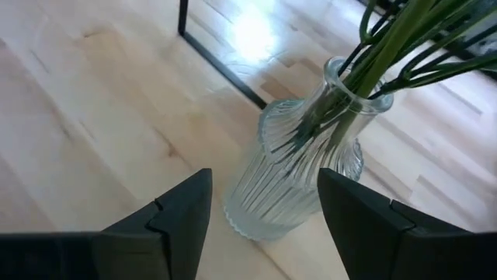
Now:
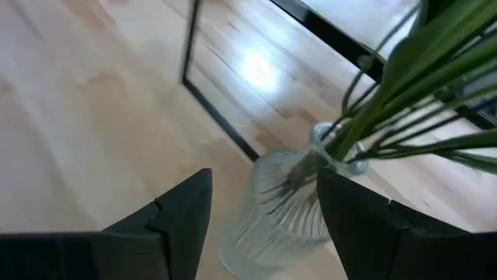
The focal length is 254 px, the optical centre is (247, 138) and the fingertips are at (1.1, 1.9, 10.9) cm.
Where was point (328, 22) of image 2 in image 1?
out of view
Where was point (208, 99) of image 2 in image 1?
[208, 50]
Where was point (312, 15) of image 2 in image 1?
out of view
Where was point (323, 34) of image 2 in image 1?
out of view
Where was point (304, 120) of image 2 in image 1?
[307, 69]
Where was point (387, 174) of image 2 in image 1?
[392, 117]
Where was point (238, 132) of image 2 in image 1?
[242, 81]
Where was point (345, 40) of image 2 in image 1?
out of view
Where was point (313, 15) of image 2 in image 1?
out of view
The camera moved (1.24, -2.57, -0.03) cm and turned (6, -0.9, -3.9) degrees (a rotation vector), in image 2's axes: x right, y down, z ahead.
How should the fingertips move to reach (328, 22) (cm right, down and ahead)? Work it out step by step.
Match in image 1: out of view, so can't triangulate
Depth by eye ≈ 15.6 cm
Right of the camera = (x − centre x) × depth / focal length = (328 − 247) × 15.6 / 254 = 5.0 cm
Down from the camera = (y − centre y) × depth / focal length = (22 − 138) × 15.6 / 254 = -7.1 cm
From the fingertips = (right, down, depth) − fingertips = (5.0, -7.1, 15.6) − (1.1, 1.9, 10.9) = (3.9, -9.0, 4.7) cm
Between the fingers? no
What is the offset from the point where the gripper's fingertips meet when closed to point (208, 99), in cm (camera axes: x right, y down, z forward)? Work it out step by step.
Match in image 1: (208, 50)
Lens distortion: small
With the camera's turn undone = (208, 50) rotated by (-6, 0.9, 3.9) degrees = (218, 77)
Shift in y = 77 − 99 = -22 px
Pixels from centre = 77 − 138 = -61 px
Depth = (focal length × move down − pixels from centre × move ahead) / shift = (254 × (-2.57) − (-61) × (-0.03)) / (-22) = (-652.78 − 1.83) / (-22) = -654.61 / (-22) = 29.8 cm
Right of the camera = (x − centre x) × depth / focal length = (208 − 247) × 29.8 / 254 = -4.6 cm
Down from the camera = (y − centre y) × depth / focal length = (99 − 138) × 29.8 / 254 = -4.6 cm
From the fingertips = (right, down, depth) − fingertips = (-4.6, -4.6, 29.8) − (1.1, 1.9, 10.9) = (-5.7, -6.5, 18.9) cm
Between the fingers? no
